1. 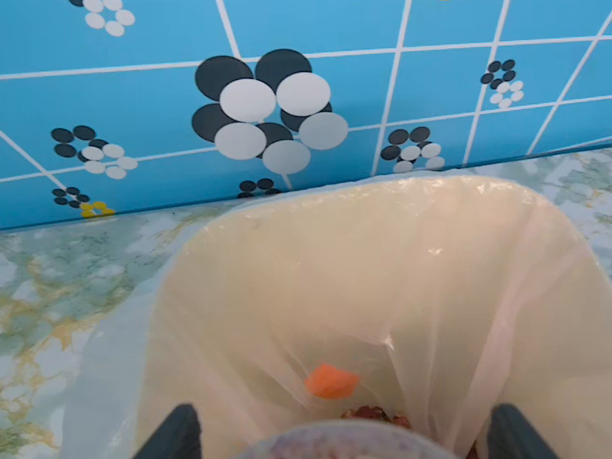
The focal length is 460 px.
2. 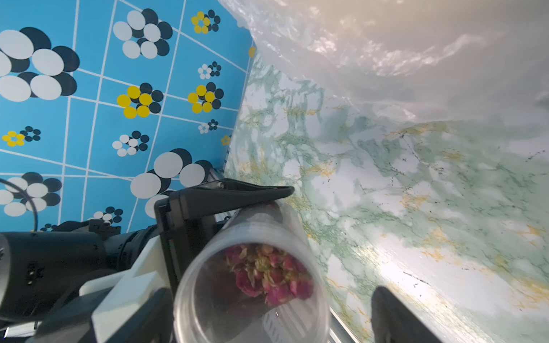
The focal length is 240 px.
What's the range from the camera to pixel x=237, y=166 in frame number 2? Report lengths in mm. 601 mm
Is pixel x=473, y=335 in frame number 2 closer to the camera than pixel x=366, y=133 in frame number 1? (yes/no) yes
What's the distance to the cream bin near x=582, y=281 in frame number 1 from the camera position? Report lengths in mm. 210 mm
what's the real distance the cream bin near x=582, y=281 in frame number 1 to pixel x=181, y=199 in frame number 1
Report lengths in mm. 478 mm
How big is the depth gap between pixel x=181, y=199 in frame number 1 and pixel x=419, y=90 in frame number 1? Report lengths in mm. 114 mm
